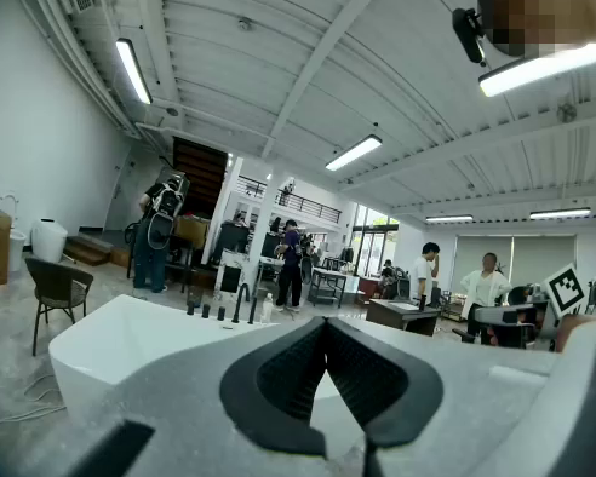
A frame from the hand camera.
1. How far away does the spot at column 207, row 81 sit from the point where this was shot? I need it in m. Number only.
1.85
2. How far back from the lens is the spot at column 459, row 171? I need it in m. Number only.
2.13
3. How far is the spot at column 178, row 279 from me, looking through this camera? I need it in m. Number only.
3.19
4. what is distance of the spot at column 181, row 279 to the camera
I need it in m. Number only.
3.23
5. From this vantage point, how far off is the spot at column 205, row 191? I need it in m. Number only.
4.49
